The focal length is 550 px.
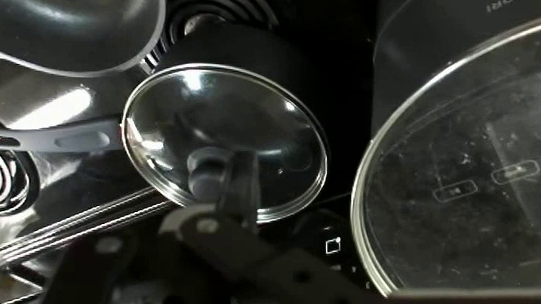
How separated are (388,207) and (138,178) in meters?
0.445

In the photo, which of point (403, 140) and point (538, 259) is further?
point (538, 259)

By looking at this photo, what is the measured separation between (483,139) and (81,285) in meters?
0.225

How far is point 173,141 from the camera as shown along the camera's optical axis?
49.5 cm

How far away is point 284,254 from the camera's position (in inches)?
3.91

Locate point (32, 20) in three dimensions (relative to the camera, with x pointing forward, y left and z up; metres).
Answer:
(0.530, 0.222, 0.124)

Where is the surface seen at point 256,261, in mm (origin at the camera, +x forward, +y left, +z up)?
(100, 2, -19)

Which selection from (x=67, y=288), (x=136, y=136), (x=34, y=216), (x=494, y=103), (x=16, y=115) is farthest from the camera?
(x=34, y=216)

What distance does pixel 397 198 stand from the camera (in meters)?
0.310

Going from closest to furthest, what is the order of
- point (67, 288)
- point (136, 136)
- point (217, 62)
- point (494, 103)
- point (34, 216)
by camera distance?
point (67, 288) → point (494, 103) → point (217, 62) → point (136, 136) → point (34, 216)

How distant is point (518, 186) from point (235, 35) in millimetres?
279

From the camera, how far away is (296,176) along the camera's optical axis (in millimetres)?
492

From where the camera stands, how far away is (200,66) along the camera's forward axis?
0.439 m

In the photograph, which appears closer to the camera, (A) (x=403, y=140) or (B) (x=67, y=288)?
(B) (x=67, y=288)

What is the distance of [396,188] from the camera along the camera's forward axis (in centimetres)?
30.6

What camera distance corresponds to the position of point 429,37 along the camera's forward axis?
294mm

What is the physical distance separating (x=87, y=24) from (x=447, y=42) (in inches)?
14.83

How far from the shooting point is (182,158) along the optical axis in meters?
0.506

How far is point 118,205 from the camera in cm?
72.9

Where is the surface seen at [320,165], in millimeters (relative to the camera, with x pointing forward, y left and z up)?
(476, -43, -11)

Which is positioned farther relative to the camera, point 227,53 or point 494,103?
point 227,53

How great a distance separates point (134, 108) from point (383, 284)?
0.258 meters
